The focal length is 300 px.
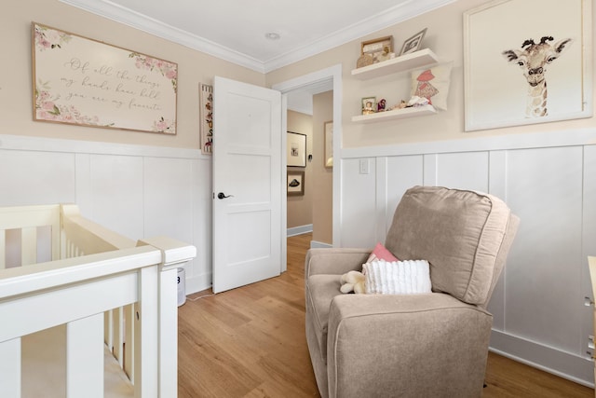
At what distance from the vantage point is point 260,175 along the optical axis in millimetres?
2988

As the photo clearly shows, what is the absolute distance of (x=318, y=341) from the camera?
1307 millimetres

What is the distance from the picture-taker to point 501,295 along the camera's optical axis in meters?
1.81

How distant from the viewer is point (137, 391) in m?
0.71

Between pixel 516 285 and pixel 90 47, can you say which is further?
pixel 90 47

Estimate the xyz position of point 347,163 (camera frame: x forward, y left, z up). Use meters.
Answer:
(2.56, -0.43, 0.31)

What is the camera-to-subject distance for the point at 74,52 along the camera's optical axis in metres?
2.02

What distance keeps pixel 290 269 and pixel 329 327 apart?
2.33 metres

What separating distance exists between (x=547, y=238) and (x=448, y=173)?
64 cm

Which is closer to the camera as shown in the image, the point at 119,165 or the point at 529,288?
the point at 529,288

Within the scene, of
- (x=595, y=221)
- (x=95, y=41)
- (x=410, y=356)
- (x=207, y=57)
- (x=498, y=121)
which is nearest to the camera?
(x=410, y=356)

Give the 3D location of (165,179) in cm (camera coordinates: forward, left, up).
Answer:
(252, 113, 17)

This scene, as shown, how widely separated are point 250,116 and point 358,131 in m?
1.08

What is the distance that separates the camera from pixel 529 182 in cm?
169

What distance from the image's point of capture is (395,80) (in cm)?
225

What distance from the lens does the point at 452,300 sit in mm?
1198

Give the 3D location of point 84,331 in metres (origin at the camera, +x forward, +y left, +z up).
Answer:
(0.60, 0.43, -0.27)

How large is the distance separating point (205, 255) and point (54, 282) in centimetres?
236

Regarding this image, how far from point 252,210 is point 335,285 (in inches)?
61.0

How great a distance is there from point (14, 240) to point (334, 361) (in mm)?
2121

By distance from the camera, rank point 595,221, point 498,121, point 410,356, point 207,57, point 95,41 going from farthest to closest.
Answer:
point 207,57 > point 95,41 > point 498,121 > point 595,221 > point 410,356

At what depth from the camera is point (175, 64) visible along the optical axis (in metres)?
2.53
